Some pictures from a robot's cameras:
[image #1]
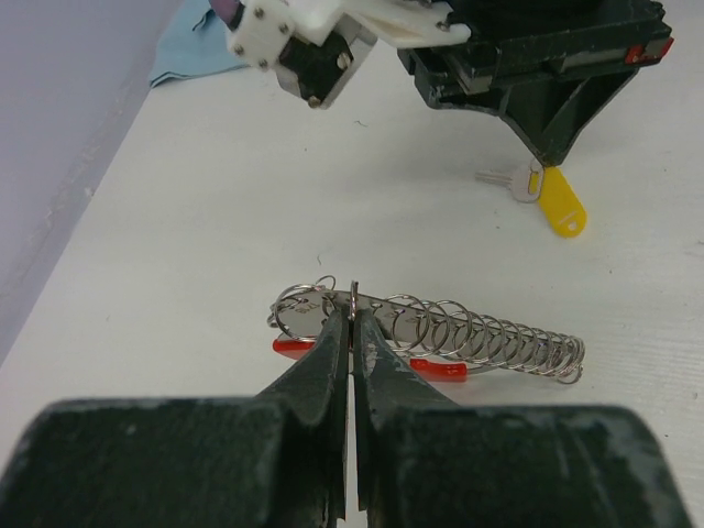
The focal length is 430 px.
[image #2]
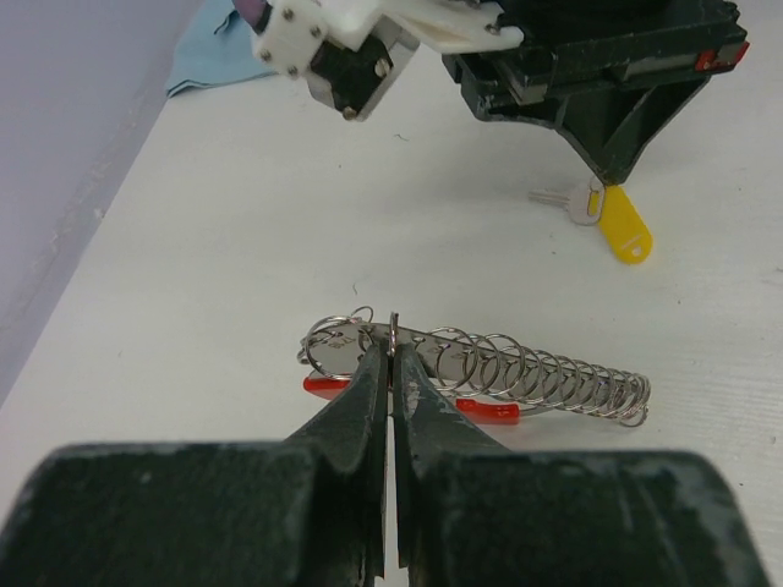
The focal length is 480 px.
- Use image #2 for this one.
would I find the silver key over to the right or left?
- right
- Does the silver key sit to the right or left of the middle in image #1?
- right
